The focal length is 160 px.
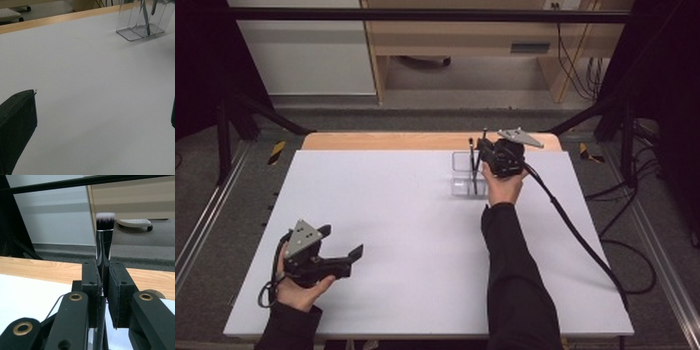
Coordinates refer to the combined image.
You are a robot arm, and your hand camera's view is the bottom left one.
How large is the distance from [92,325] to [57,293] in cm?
24.7

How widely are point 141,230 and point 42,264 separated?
1555mm

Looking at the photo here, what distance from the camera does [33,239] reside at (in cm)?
173.3

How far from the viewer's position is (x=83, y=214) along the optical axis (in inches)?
54.00

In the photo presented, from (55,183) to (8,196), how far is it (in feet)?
1.766

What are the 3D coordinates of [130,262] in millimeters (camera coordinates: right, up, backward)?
(366, -3, -1363)

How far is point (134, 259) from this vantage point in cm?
138.8

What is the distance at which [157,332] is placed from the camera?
0.165 ft

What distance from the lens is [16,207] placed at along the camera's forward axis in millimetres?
1331

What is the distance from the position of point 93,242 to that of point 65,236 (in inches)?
11.23

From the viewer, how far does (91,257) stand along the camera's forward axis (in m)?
1.508

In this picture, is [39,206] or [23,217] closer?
[39,206]

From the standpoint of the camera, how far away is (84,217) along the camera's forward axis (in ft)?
4.566

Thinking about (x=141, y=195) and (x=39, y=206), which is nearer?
(x=141, y=195)

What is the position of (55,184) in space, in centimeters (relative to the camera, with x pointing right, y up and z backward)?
(-19.6, 47.9, -97.2)

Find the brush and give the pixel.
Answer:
(104, 240)

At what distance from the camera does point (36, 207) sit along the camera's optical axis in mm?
1476

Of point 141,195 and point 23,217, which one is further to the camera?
point 23,217
